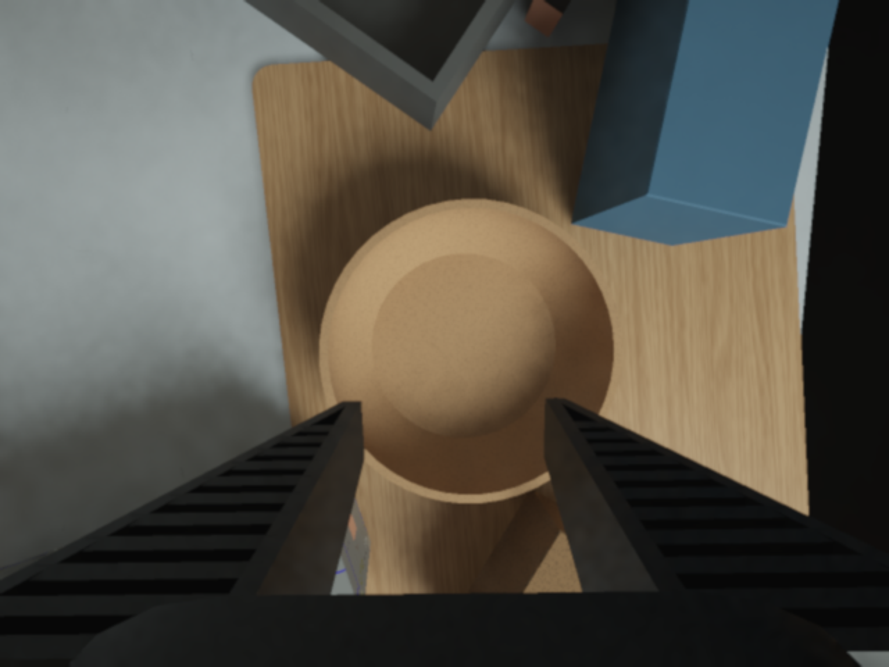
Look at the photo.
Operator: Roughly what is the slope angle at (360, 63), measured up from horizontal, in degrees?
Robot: 90
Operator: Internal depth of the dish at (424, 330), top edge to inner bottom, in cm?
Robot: 3.8
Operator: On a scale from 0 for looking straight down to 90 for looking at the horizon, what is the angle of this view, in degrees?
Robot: 6
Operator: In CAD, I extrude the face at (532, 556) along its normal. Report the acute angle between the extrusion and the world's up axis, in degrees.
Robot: 90
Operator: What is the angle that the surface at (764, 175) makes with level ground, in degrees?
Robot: 0
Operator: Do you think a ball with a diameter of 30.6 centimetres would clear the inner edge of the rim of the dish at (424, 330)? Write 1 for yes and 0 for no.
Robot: 0
